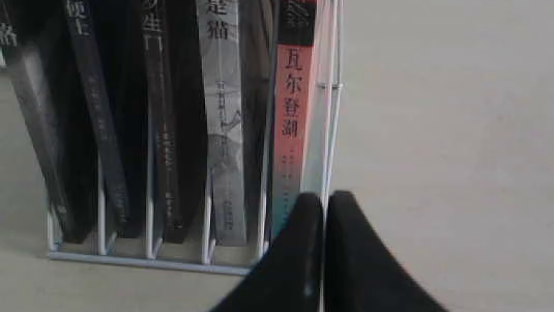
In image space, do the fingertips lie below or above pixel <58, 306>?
above

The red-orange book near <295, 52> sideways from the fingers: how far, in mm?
13mm left

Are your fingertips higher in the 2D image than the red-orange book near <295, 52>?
no

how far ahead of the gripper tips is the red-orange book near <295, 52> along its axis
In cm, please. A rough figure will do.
11cm

